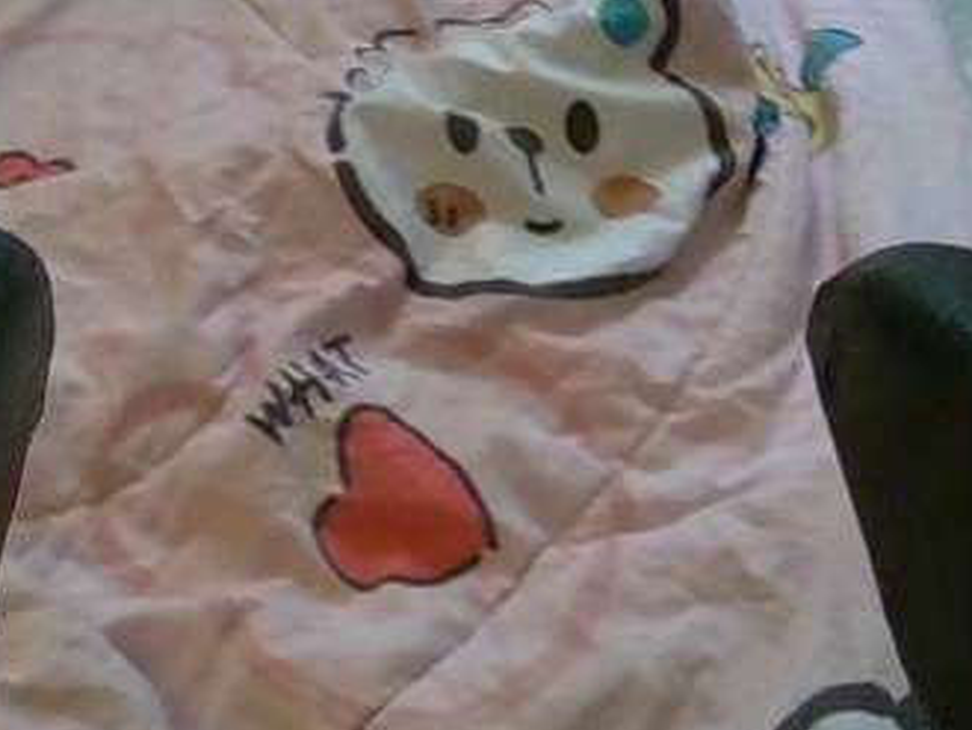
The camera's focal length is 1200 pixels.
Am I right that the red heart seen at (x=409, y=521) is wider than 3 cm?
Yes.
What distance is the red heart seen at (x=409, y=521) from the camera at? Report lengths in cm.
44.4
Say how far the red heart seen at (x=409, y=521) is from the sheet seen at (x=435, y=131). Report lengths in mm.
194
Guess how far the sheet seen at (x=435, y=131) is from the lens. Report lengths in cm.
55.9
